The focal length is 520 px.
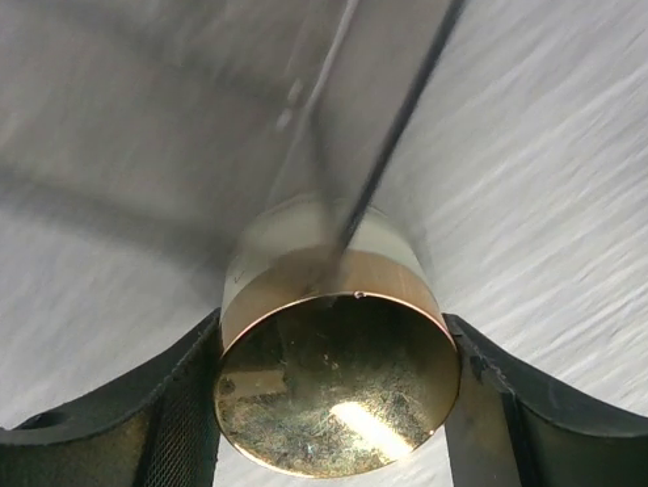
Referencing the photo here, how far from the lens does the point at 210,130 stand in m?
0.128

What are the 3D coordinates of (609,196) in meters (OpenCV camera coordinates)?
(0.084, -0.014, 0.146)

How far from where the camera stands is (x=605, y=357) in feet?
0.581

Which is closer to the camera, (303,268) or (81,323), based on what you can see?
(303,268)

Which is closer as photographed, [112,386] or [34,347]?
[112,386]

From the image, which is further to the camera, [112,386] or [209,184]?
[209,184]

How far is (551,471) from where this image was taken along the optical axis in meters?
0.068

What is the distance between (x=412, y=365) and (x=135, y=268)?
8.1 cm

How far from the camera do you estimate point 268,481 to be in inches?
7.54

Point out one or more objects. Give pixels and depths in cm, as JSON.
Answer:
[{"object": "gold-lidded jar", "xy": [337, 382], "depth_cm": 11.0}]

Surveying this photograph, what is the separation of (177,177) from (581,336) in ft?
0.459

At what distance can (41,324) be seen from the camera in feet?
0.494

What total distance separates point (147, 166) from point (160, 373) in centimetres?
5.6

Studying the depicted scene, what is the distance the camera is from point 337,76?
12.4 centimetres

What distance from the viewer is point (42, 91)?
121 mm

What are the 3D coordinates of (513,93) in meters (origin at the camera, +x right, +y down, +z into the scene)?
(0.048, -0.038, 0.130)

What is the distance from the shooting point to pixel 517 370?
97mm

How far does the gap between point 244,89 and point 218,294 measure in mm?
59
